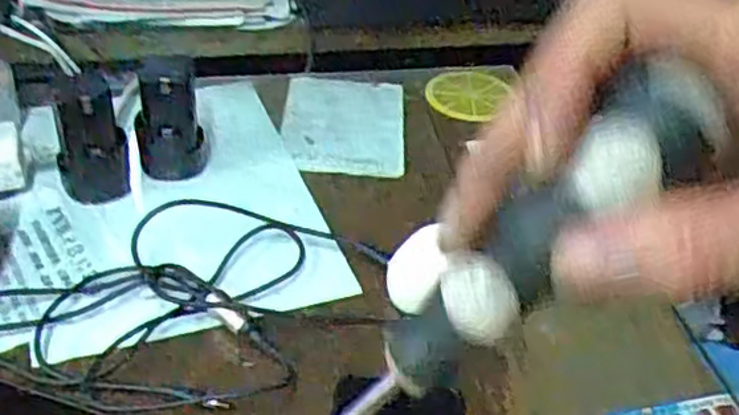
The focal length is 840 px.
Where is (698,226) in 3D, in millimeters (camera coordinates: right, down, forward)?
(77, 4, 196)

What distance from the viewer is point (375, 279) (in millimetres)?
571

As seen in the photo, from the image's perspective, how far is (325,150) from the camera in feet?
2.300

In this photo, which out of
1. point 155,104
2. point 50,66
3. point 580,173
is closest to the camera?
point 580,173

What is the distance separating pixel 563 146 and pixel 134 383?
36.4cm

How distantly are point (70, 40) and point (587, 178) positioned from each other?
0.683 metres

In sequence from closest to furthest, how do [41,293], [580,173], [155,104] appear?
1. [580,173]
2. [41,293]
3. [155,104]

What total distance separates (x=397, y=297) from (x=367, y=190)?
153 millimetres

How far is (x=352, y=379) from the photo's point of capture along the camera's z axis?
1.635 feet

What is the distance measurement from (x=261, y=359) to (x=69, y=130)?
24.4 centimetres

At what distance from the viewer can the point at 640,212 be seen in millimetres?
201

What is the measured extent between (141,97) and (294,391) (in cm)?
26.7

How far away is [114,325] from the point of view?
544 mm

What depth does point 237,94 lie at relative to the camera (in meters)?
0.762

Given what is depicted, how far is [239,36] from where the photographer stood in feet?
2.656

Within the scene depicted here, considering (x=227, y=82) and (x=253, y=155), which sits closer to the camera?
(x=253, y=155)

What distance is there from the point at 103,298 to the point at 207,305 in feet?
0.249

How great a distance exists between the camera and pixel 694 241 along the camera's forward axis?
19.5 centimetres

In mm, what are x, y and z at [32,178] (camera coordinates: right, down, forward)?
(-262, -23, 651)

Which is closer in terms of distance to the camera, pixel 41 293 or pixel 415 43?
pixel 41 293

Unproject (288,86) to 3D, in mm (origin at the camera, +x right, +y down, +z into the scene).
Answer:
(-77, -114, 792)

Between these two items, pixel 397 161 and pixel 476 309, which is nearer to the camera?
pixel 476 309

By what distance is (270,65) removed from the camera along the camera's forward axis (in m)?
0.819
